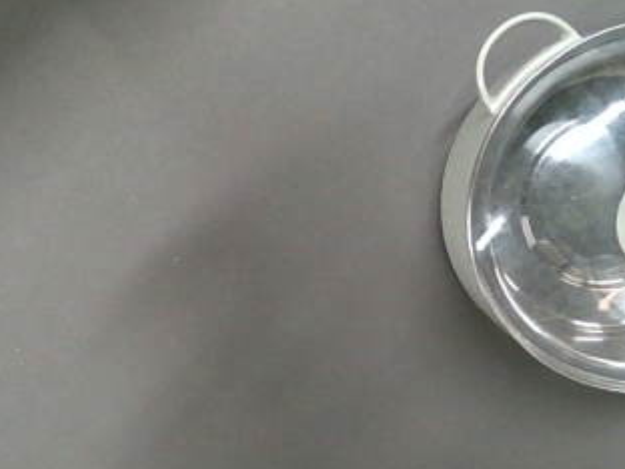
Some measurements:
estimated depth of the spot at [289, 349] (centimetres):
65.3
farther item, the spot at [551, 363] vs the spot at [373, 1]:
spot at [373, 1]
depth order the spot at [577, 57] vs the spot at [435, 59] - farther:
spot at [435, 59]
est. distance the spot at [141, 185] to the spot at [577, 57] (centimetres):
34.5
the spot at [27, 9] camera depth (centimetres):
62.7
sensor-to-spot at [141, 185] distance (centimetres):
64.0
